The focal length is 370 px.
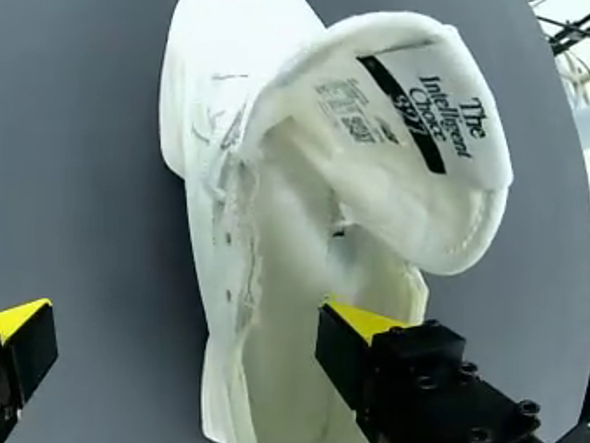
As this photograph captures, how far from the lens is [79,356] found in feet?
0.59

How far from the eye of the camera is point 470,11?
0.28m

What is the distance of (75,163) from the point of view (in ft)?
0.60

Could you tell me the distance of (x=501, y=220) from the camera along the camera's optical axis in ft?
0.88

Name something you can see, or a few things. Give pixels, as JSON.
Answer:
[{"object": "shoe", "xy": [243, 91]}]

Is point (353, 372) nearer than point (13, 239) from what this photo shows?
Yes

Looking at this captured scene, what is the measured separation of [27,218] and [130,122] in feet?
0.28

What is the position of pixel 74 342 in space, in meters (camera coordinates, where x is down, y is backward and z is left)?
(0.077, -0.180, 0.123)

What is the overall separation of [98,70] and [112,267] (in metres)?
0.12

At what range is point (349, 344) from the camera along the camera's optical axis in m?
0.10

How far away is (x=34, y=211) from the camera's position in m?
0.18

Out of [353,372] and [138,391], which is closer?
[353,372]

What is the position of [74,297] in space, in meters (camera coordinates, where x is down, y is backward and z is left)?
(0.048, -0.182, 0.123)

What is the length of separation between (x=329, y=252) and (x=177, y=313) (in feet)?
0.30

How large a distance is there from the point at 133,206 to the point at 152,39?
10.8cm

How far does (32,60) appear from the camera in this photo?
17.6cm

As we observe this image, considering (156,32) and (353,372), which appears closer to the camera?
(353,372)

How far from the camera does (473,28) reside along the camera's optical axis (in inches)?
10.78
